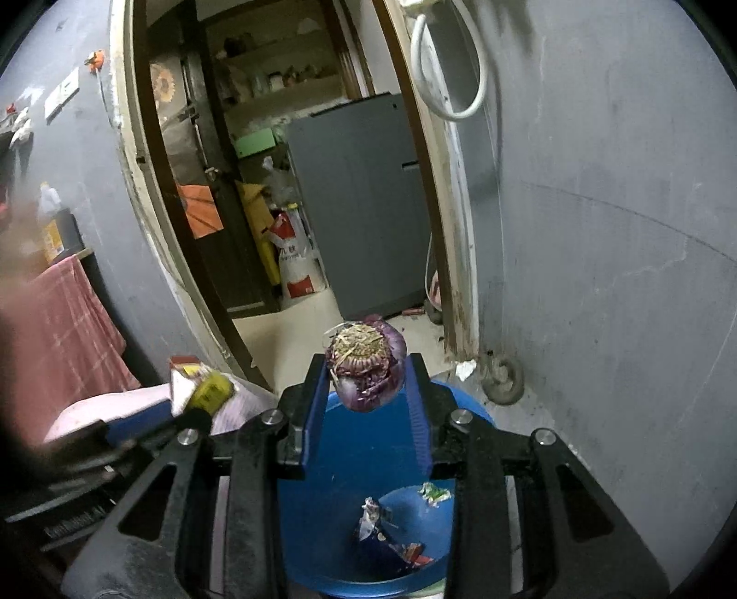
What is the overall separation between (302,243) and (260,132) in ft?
2.484

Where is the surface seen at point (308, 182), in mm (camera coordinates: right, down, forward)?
(-183, -367, 885)

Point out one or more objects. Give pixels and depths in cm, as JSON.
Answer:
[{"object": "grey cabinet", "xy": [359, 207], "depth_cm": 96.1}, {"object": "blue bucket", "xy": [368, 460], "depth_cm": 38.9}, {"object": "open doorway", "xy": [276, 184], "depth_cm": 145.5}]

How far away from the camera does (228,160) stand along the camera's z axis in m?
1.235

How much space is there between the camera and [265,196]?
1.475m

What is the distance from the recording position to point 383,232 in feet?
3.337

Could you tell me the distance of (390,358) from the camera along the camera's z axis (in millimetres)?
112

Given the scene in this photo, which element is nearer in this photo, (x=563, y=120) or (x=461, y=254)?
(x=563, y=120)

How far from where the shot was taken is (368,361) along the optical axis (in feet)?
0.356

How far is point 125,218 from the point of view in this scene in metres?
0.489

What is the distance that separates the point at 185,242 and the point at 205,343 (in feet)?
0.915

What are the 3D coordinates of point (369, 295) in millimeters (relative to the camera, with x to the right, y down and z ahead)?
(24, 12, 1124)

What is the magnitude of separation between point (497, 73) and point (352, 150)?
566 mm

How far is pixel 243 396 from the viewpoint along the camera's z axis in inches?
11.44

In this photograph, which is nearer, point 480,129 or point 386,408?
point 386,408

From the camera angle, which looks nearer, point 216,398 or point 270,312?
point 216,398

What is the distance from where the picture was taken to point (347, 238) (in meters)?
0.998

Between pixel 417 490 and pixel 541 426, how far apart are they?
16.41 inches
